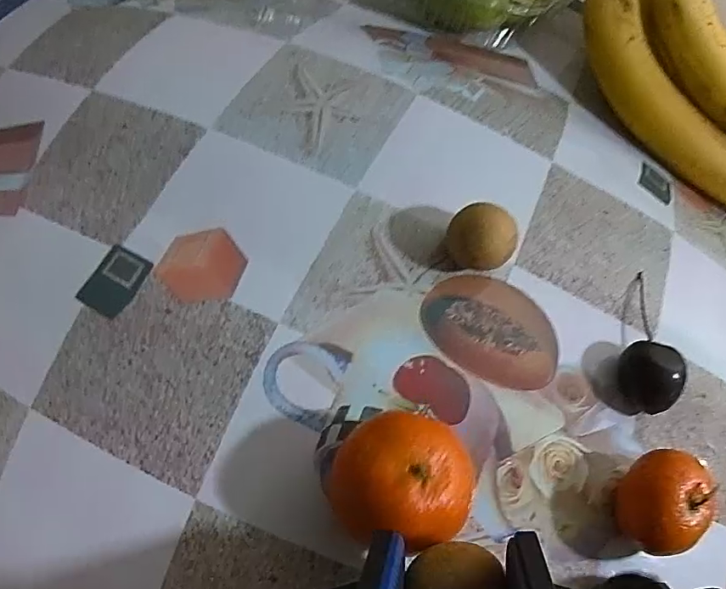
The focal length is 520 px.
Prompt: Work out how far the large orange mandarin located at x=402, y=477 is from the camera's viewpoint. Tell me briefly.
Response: Roughly 4.8 inches from the viewpoint.

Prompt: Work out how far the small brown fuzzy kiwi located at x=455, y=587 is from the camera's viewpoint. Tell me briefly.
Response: Roughly 4.1 inches from the viewpoint.

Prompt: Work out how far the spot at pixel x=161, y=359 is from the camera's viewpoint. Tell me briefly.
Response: Roughly 6.3 inches from the viewpoint.

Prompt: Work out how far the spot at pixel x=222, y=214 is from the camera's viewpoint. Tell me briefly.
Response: Roughly 7.3 inches from the viewpoint.

